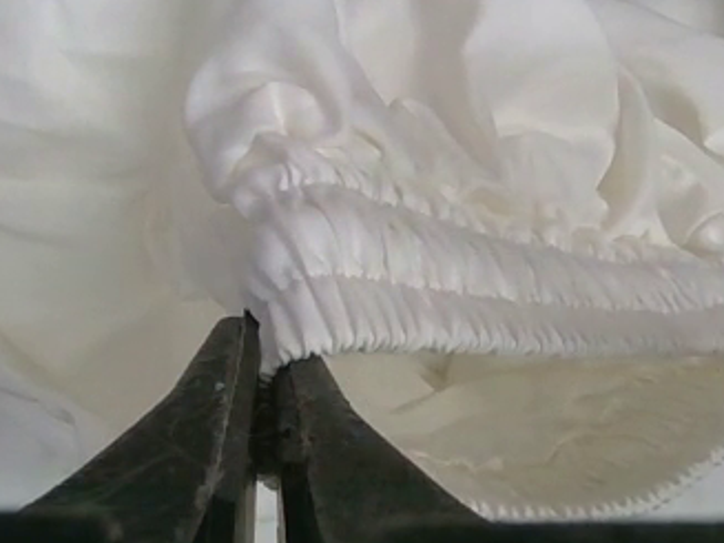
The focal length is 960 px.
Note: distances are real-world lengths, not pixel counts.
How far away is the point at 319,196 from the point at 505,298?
0.039 m

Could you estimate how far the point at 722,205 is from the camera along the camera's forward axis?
0.744 feet

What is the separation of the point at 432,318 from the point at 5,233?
90 millimetres

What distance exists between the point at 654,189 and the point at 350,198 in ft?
0.315

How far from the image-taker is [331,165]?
0.148 meters

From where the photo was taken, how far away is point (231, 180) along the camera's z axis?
14.4cm

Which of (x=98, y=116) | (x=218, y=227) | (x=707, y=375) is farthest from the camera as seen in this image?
(x=707, y=375)

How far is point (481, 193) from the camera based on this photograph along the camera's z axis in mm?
177

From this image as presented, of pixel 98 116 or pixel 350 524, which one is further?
pixel 98 116

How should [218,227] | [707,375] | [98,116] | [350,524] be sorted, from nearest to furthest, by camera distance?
[350,524], [218,227], [98,116], [707,375]

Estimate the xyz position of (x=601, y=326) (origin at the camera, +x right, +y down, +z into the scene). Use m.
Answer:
(0.043, 0.010, 0.178)

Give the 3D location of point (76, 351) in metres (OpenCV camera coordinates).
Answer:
(-0.059, 0.016, 0.192)

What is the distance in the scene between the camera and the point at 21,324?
19.1 cm

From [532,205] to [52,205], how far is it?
0.305 feet

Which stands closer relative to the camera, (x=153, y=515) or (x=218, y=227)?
(x=153, y=515)

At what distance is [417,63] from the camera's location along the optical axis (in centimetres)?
18.9

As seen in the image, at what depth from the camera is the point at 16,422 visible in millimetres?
248

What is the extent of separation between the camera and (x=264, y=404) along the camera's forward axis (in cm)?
12.8

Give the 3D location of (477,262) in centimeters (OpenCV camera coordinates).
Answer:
(1.9, -0.2, 16.0)

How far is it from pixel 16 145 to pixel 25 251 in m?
0.021

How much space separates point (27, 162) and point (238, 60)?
5.2 centimetres

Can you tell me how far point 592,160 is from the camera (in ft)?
0.667

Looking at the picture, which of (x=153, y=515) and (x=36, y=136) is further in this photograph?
(x=36, y=136)
